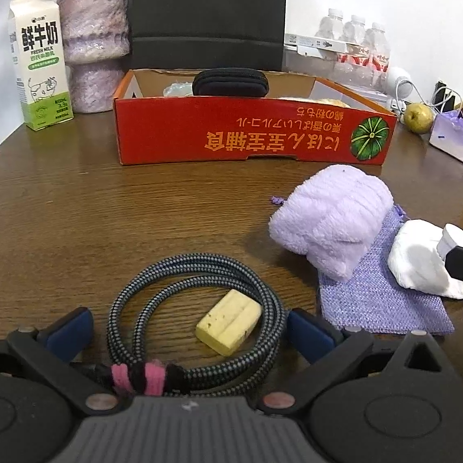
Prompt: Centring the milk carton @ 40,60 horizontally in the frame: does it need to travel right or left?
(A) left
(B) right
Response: (B)

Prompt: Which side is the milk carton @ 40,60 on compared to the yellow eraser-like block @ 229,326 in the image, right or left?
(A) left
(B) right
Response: (A)

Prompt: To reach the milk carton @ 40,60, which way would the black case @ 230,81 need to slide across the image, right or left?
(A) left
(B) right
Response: (A)

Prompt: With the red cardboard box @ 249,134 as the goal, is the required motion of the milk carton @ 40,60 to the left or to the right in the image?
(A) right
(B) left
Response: (A)

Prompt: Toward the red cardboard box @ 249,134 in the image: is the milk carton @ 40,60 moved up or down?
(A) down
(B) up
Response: (A)

